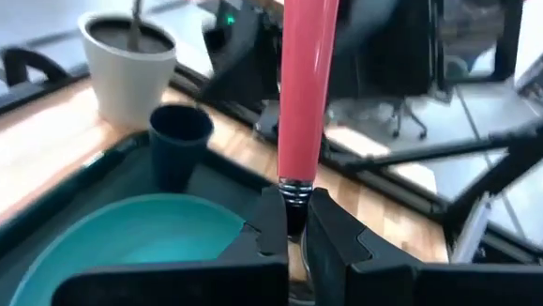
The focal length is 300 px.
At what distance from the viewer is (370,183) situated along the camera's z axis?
1.919 feet

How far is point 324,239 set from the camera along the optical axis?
74 mm

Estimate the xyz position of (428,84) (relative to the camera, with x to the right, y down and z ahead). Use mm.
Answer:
(94, -41, 180)

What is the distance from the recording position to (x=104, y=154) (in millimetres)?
414

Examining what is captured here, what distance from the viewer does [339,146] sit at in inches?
24.63

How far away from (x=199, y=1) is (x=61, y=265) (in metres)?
3.62

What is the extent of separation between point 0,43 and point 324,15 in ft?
8.11

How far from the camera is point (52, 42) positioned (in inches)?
79.07

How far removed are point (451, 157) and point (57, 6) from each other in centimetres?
292.6

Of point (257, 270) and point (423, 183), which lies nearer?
point (257, 270)

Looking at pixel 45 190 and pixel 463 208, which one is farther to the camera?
pixel 463 208

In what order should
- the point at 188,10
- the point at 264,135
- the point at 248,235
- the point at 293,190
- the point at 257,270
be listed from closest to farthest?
1. the point at 257,270
2. the point at 248,235
3. the point at 293,190
4. the point at 264,135
5. the point at 188,10

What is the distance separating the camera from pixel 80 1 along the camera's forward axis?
2524mm

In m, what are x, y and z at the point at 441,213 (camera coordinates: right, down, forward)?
(0.327, 0.116, 0.573)

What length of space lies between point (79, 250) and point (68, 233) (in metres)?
0.02

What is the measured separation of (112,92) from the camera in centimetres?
44.8

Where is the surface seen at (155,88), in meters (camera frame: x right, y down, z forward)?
(-0.176, -0.097, 0.463)

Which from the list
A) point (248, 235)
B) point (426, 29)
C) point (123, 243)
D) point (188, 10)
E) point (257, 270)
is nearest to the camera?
point (257, 270)

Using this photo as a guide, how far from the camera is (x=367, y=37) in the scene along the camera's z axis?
17.5 cm

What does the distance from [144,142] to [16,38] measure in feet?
7.00

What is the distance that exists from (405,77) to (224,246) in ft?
0.96

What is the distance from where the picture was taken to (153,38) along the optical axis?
1.589 feet

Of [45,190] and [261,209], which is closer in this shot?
[261,209]
